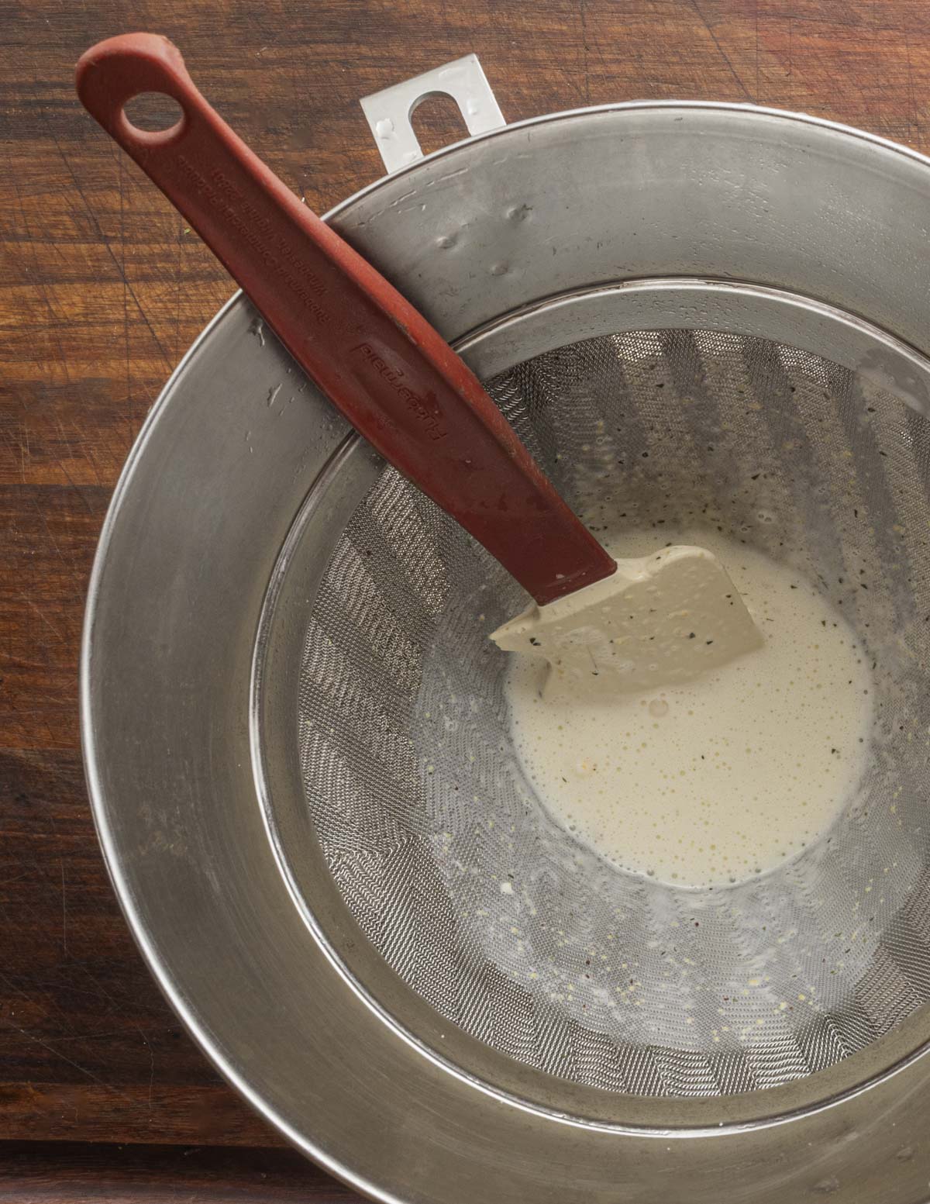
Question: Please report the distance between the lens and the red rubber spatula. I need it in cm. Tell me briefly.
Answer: About 39.3 centimeters.

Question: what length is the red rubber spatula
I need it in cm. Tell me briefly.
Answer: That's around 23.5 centimeters.

